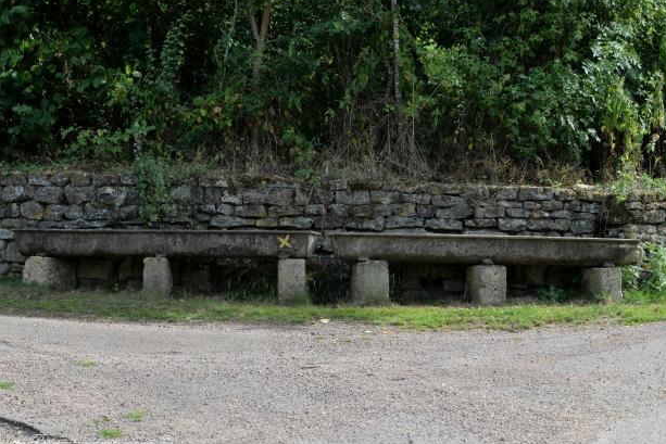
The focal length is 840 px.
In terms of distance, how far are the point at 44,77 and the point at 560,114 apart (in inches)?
283

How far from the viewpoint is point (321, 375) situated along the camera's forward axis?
5969 millimetres

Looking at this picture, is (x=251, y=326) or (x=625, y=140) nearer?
(x=251, y=326)

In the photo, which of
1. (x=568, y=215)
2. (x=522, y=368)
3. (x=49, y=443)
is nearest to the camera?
(x=49, y=443)

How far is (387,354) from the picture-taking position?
6.78 meters

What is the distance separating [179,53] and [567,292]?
6.26 m

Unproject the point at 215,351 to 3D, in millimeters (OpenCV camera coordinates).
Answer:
(-951, 1048, 6836)

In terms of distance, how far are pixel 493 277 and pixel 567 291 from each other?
3.78ft

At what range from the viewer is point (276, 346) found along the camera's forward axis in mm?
7111

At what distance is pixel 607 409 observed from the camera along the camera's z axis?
5.15 metres

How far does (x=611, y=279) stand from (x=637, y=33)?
14.5ft

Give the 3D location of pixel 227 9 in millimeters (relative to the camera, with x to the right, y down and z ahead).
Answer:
(-1585, -3202, 12660)

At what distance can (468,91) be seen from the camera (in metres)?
11.7

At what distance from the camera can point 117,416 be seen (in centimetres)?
484

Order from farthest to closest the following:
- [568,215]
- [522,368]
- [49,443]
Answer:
[568,215]
[522,368]
[49,443]

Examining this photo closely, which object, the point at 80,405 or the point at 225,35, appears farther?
the point at 225,35

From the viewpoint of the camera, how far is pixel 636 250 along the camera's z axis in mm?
9587

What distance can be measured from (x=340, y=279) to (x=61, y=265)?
3.33m

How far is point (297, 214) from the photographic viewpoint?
34.1 ft

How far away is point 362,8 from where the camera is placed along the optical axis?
38.9 ft

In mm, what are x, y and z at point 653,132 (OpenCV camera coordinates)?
(4810, -1337, 12673)

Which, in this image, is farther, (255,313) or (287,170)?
(287,170)

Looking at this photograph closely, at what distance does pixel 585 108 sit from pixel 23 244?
7452mm
